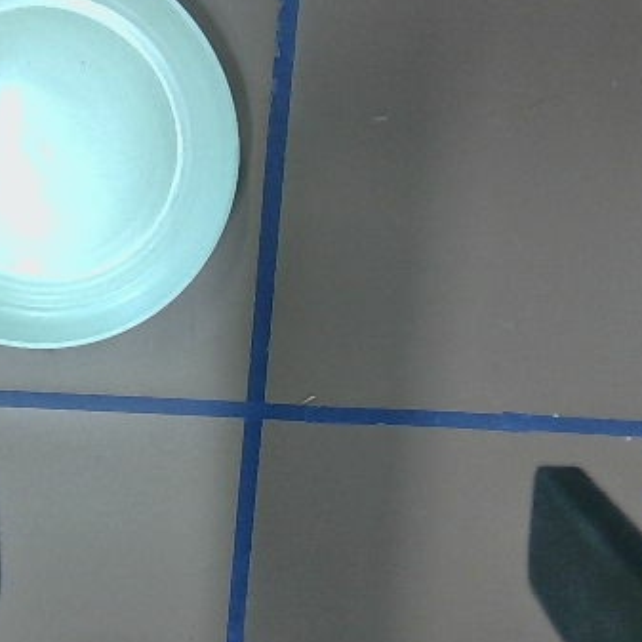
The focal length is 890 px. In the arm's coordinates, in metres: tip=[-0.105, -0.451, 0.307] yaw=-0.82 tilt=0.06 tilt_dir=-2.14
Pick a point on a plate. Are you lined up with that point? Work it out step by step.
Plate: at (33, 122)
Where the gripper would land: (225, 196)
Error right in the picture ~ -0.095 m
Error up in the picture ~ 0.036 m
Picture right, in the arm's axes = (cos(yaw), sin(yaw)) = (cos(-0.82), sin(-0.82)) = (0.682, -0.731)
Picture up, in the arm's axes = (-sin(yaw), cos(yaw)) = (0.731, 0.682)
Move = error right * picture right + error up * picture up = -0.095 * (0.682, -0.731) + 0.036 * (0.731, 0.682) = (-0.038, 0.094) m
Goal = tip + move = (-0.105, -0.451) + (-0.038, 0.094) = (-0.143, -0.357) m
Length of the move = sqrt((-0.038)**2 + 0.094**2) = 0.101 m
Lined up (within 0.02 m)? 0.101 >= 0.02, so no
